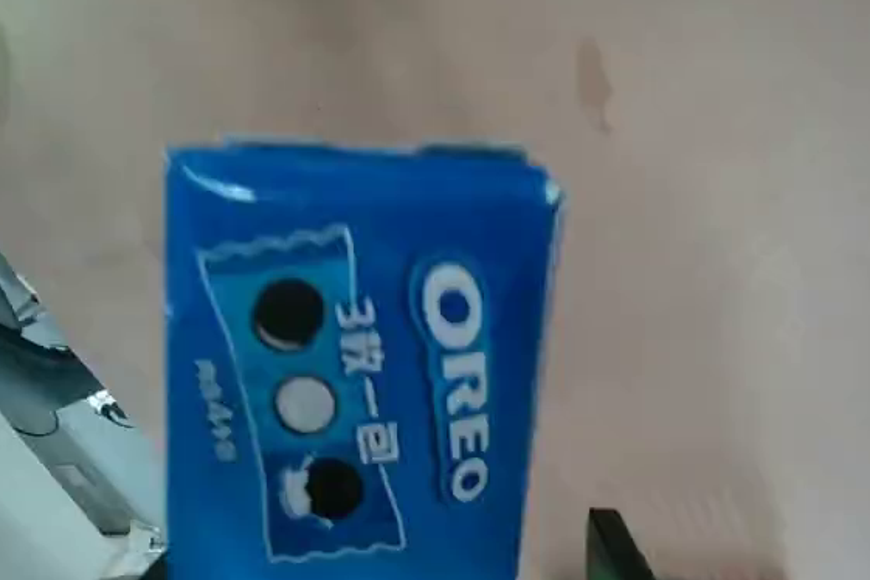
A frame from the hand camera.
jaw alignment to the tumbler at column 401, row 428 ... not in this picture
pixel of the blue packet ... column 363, row 379
